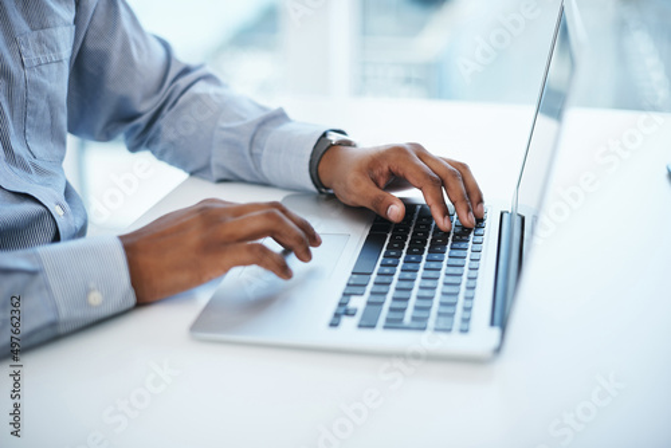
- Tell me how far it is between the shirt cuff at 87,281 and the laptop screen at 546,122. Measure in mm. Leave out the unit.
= 443
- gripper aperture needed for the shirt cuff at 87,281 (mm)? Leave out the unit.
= 70
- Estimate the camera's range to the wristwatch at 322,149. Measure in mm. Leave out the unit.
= 1232
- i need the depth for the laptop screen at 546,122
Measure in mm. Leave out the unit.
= 1001
